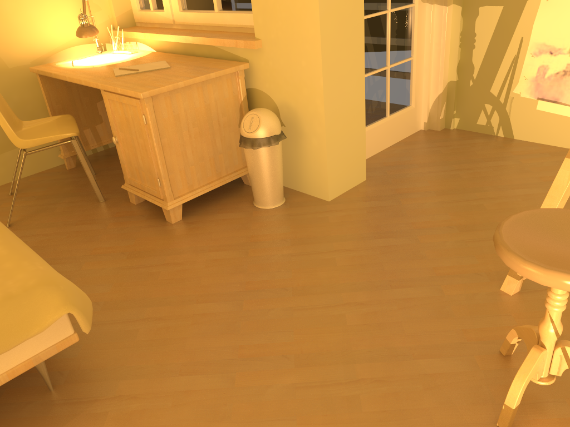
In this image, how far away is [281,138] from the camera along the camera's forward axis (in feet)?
8.47

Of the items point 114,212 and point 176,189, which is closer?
point 176,189

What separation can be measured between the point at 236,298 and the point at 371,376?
2.19ft

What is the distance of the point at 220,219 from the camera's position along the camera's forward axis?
2651 millimetres

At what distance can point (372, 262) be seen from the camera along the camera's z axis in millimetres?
2175

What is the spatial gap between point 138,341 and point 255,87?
156 cm

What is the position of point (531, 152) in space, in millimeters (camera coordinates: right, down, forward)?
(1532, -378, 3064)

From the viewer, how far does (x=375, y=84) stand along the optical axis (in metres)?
3.08

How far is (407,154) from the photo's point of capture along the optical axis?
322 centimetres

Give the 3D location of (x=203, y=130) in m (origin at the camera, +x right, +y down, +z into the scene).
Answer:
(-0.44, -0.44, 2.65)

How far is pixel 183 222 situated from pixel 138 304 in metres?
0.69

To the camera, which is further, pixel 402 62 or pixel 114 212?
pixel 402 62

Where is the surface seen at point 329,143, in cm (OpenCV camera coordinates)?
(23, -37, 258)

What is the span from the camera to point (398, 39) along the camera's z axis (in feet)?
10.2

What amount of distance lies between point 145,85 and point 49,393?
1.45m

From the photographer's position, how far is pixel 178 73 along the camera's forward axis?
103 inches

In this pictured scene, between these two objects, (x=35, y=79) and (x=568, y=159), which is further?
(x=35, y=79)

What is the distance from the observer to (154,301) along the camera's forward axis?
207 centimetres

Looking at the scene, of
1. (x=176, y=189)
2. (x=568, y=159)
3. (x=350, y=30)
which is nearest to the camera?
(x=568, y=159)

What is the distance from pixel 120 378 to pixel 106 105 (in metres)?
1.53

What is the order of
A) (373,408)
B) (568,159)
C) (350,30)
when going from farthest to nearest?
(350,30) > (568,159) > (373,408)

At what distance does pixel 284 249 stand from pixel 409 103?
66.1 inches

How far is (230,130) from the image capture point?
2.79 meters
